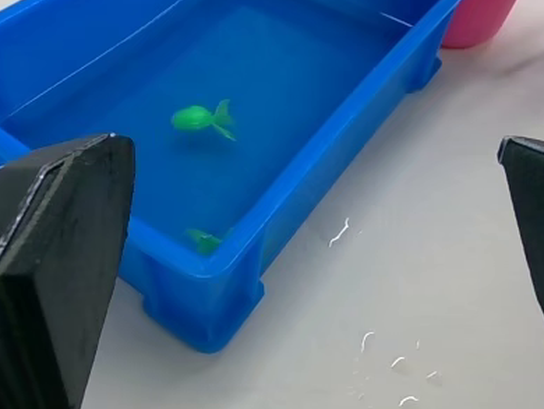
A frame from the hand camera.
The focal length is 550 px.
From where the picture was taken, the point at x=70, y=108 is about 28.4 centimeters away.
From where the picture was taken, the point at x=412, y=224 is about 26.8 centimeters away.
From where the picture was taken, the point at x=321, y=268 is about 24.6 centimeters away.
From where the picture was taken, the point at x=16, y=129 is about 26.4 centimeters away.
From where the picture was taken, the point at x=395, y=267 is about 25.1 centimeters away.
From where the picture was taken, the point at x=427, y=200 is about 28.0 centimeters away.
